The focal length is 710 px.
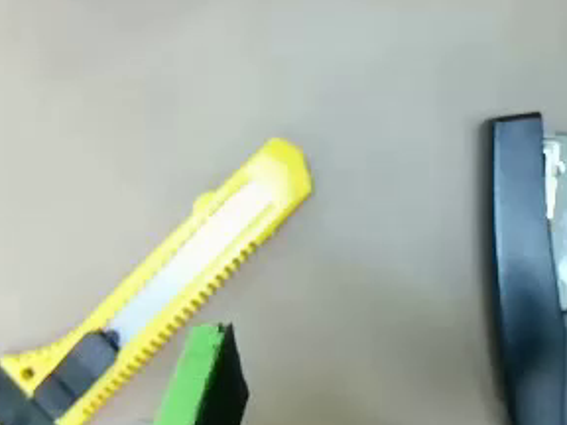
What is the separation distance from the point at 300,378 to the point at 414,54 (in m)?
0.122

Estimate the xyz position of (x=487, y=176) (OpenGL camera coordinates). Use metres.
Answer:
(0.072, 0.013, -0.247)

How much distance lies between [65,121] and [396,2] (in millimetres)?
128

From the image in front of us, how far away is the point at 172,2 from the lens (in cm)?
25.3

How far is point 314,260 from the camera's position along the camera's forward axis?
0.817 ft

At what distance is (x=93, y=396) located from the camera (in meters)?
0.244

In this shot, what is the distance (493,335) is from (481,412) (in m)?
0.029

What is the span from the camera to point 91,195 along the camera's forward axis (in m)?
0.253

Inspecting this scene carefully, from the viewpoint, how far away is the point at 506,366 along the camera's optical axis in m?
0.232

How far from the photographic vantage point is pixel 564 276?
0.779 feet

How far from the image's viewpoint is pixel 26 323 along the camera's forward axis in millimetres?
253

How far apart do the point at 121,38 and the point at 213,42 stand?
35 millimetres

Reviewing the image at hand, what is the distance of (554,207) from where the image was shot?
0.239 meters

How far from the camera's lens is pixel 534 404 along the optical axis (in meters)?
0.228

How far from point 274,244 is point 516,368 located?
93mm

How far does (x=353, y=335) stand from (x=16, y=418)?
127 mm

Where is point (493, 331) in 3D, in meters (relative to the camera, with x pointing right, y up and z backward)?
(0.074, -0.043, -0.246)

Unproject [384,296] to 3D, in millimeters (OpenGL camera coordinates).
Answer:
(35, -29, -248)
